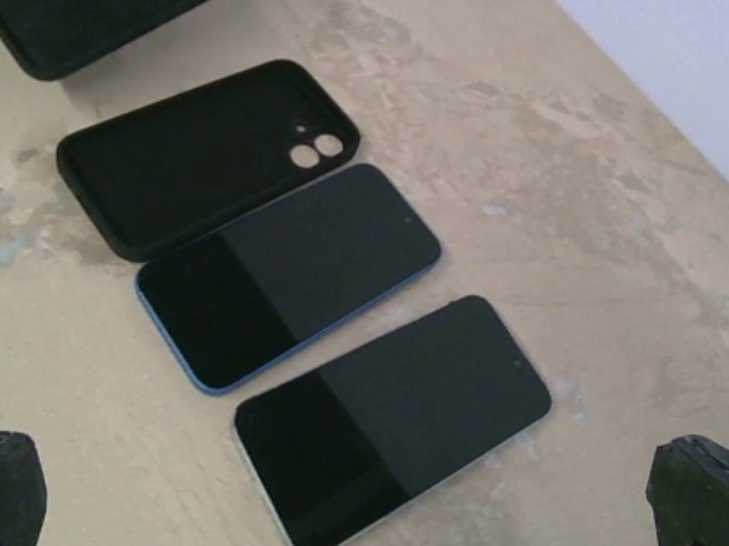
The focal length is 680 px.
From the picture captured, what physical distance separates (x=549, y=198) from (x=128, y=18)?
0.851 feet

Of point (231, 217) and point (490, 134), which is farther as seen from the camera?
point (490, 134)

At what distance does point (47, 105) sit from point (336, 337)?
0.189 metres

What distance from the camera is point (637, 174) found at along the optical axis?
17.62 inches

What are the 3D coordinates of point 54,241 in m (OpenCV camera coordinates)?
(-0.143, -0.015, 0.303)

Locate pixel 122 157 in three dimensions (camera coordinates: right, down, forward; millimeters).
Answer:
(-120, -58, 329)

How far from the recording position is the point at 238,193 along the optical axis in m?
0.340

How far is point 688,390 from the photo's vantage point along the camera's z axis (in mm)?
375

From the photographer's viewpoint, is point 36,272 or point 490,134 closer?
point 36,272

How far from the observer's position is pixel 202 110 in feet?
1.173

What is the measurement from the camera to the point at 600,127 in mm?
459

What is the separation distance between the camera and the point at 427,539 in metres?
0.294

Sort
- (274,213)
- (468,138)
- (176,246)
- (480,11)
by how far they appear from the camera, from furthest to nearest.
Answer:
(480,11) → (468,138) → (274,213) → (176,246)

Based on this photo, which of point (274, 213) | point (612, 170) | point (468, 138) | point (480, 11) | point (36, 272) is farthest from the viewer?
point (480, 11)

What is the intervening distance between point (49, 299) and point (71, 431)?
0.196 ft

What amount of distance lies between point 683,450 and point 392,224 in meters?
0.271

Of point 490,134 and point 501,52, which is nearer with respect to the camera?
point 490,134

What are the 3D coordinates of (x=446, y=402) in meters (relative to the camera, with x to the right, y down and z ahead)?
(0.038, 0.060, 0.317)

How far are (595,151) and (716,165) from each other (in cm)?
10.0

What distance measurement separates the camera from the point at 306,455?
288 millimetres

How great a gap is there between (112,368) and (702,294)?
338 mm

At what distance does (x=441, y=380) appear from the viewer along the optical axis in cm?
32.2

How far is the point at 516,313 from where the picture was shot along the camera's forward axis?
1.196 feet
